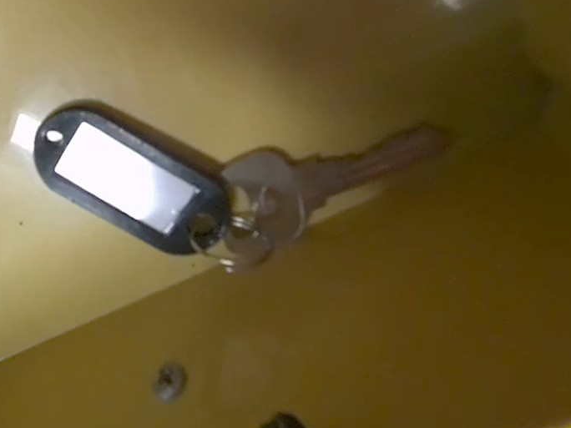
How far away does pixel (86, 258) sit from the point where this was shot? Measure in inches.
5.5in
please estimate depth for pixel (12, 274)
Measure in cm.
13.6cm
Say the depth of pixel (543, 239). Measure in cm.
12.7cm
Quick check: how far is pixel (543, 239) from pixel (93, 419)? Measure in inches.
3.8in
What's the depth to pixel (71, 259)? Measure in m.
0.138m
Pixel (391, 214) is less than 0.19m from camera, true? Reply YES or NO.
YES
